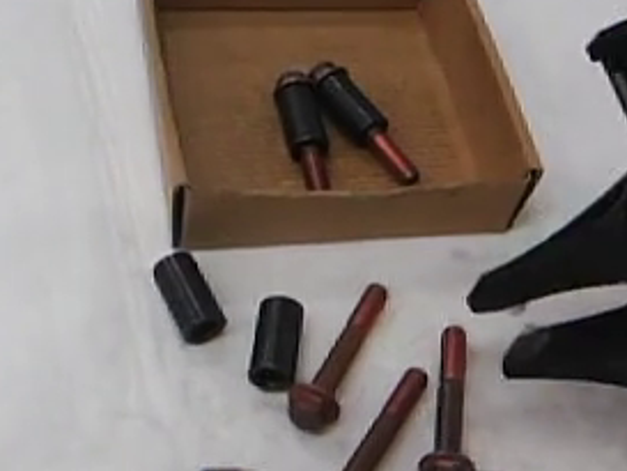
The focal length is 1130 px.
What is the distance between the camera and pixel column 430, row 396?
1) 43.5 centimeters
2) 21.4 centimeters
1)
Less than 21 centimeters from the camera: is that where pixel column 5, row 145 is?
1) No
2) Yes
1)
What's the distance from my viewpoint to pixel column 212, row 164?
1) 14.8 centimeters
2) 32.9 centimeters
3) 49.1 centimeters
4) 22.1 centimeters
3)
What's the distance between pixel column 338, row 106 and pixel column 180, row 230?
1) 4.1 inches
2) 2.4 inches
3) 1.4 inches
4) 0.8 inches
1)
